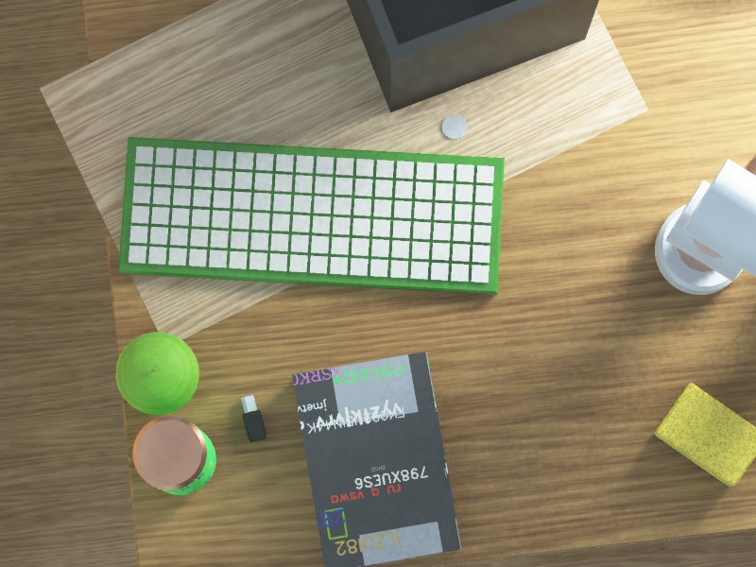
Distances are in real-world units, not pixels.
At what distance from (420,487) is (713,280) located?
334 millimetres

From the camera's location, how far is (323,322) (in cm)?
223.6

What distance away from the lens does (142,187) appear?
7.335ft

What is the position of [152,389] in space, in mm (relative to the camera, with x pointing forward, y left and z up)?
(2160, 206, -97)

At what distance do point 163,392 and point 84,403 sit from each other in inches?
29.45

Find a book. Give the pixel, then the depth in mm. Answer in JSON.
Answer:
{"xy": [376, 461], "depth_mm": 2184}

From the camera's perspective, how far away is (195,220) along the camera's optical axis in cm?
223.1

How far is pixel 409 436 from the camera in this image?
7.176 ft

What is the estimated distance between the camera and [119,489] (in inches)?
113.25

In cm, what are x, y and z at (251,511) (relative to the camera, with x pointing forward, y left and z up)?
(221.3, 11.8, -21.3)

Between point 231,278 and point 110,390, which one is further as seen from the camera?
point 110,390

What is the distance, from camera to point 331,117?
2.261 meters

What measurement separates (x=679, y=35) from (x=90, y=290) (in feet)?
3.081

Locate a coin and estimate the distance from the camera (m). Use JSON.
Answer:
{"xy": [454, 127], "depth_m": 2.257}

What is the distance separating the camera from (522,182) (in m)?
2.252

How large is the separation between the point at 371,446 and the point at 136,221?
308 mm

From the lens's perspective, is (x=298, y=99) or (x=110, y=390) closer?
(x=298, y=99)

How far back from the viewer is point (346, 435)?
2.188 metres
